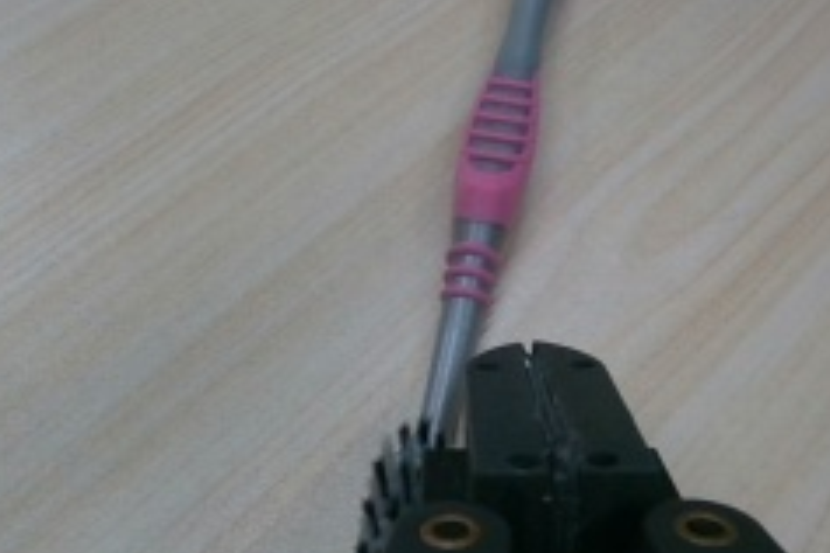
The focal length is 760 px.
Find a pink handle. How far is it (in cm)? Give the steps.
Location: (499, 152)
Opposite edges: (467, 142), (531, 158)
Apparent span = √((531 − 467)² + (158 − 142)²) = 66 px
True span ≈ 1.2 cm
Distance from the camera = focal length × true span / apparent span = 760 × 1.2 / 66 = 13.8 cm
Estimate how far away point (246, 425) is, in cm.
11.7
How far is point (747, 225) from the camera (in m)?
0.140
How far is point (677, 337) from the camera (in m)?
0.128
